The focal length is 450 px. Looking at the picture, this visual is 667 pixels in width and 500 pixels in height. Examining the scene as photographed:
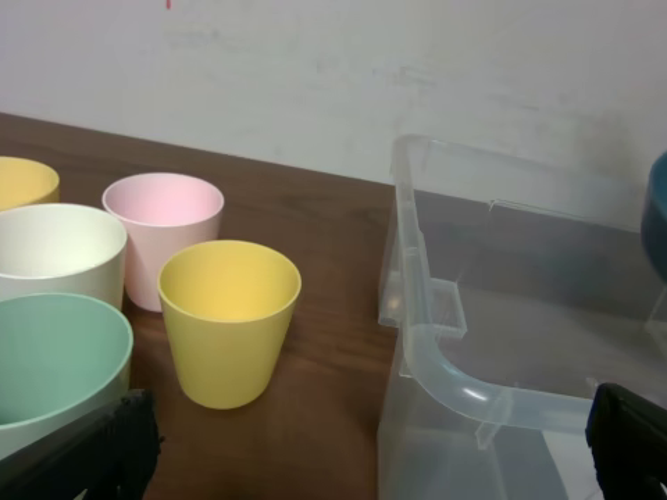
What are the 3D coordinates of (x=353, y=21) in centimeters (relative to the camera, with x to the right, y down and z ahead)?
(2.3, -26.1, 51.3)

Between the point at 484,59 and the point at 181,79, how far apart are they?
36.6 cm

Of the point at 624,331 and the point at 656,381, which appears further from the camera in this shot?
the point at 624,331

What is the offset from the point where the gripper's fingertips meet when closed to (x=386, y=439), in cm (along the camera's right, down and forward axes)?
(2.4, 7.3, 15.7)

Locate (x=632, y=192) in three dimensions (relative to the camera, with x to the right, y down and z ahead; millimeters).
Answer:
(259, -50, 371)

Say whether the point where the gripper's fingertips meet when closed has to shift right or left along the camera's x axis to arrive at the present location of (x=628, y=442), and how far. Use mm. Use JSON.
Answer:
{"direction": "right", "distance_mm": 41}

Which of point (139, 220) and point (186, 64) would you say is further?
point (186, 64)

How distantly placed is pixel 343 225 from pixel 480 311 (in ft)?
0.581

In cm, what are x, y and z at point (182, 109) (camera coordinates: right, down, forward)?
(-18.9, -17.8, 58.1)

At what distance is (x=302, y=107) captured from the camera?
0.570 m

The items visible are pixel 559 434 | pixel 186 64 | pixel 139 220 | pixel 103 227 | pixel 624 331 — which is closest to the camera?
pixel 559 434

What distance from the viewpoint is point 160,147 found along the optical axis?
59.1 centimetres

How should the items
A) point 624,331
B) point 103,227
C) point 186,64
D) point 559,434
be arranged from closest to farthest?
1. point 559,434
2. point 103,227
3. point 624,331
4. point 186,64

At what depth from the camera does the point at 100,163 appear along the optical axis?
0.532 meters

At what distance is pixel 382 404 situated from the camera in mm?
303

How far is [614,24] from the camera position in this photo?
49.5 cm

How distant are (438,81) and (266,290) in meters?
0.382

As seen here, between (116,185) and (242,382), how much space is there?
0.556ft

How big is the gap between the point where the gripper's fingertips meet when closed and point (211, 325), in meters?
0.151

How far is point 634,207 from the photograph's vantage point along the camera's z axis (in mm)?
376

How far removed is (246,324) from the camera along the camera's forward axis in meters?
0.234

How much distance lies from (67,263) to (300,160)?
14.07 inches

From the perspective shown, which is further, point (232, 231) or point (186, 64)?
point (186, 64)

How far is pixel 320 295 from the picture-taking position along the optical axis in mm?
394

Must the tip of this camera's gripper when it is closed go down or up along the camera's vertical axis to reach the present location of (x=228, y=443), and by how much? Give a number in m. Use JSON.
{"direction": "down", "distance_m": 0.078}

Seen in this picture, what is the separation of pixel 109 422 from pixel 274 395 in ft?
0.744

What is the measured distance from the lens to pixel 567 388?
0.340m
